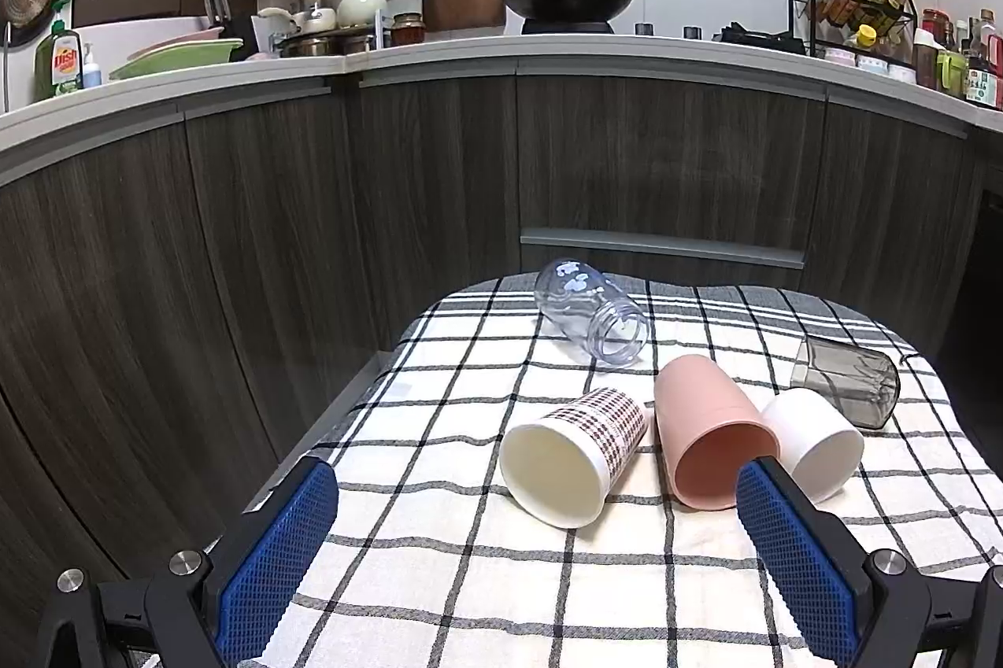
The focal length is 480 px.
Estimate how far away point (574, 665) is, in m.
0.196
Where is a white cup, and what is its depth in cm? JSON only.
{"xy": [819, 443], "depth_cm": 25.3}
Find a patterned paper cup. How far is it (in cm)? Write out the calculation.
Location: (571, 459)
Opposite edges: (523, 422), (619, 478)
Size in pixels = sqrt((619 - 523)^2 + (478 - 422)^2) = 111 px
True size: about 6.4 cm
Depth = focal length * true size / size in pixels = 480 * 6.4 / 111 = 27.7 cm
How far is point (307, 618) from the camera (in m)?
0.207
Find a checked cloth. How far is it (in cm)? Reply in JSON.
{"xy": [543, 616], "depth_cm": 22.2}
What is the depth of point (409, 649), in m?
0.199
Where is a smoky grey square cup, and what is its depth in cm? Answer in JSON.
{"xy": [850, 380], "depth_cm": 33.4}
